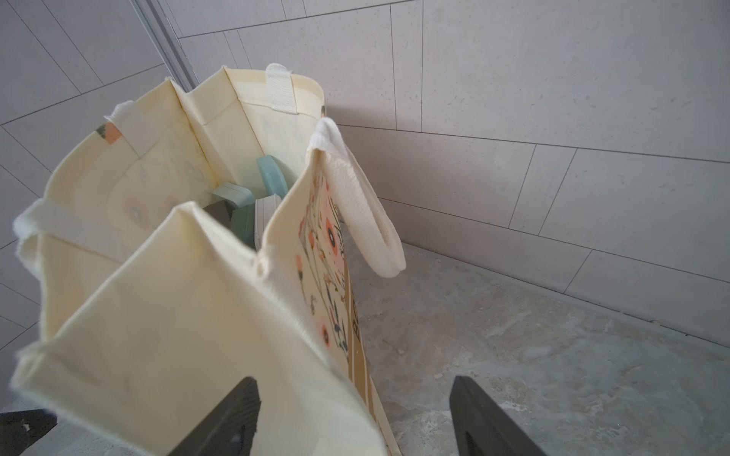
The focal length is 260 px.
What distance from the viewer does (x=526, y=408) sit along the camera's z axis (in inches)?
11.54

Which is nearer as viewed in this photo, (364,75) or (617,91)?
(617,91)

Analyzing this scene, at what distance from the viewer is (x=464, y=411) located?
8.2cm

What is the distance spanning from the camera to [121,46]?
0.49 meters

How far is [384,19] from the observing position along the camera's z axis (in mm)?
292

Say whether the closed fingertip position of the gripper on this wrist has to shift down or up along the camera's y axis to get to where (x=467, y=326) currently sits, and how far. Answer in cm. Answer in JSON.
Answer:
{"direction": "down", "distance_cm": 6.6}

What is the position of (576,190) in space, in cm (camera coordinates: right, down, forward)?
(25.1, -5.2, 28.8)

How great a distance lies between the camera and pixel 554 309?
0.36 meters

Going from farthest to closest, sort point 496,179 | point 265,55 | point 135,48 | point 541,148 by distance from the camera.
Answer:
1. point 135,48
2. point 265,55
3. point 496,179
4. point 541,148

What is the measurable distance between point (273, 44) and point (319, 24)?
0.10m

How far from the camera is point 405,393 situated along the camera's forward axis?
1.067 ft

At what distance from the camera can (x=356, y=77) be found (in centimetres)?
35.0

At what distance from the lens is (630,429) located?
0.27m

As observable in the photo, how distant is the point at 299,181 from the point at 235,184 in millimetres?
261

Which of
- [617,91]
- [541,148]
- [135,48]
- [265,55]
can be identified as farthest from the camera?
[135,48]

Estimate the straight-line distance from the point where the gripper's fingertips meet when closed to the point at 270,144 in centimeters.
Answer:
30.3

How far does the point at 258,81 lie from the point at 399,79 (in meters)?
0.17

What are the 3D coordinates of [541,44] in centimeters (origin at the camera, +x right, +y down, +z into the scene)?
(17.4, -16.9, 23.7)

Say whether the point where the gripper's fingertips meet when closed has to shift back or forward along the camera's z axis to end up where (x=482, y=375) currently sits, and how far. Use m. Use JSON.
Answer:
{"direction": "forward", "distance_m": 0.229}

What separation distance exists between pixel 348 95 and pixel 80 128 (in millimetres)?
518

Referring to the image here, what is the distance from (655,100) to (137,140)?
466mm

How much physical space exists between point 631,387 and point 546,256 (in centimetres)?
15.6

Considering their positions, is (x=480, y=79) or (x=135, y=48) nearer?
(x=480, y=79)

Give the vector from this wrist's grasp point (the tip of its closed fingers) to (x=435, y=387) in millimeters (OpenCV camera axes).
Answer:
(103, 123, 228)

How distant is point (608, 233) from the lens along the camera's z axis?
0.30m

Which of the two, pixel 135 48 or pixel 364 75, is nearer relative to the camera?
pixel 364 75

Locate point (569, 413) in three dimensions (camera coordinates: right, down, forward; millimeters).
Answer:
(240, 180, 284)
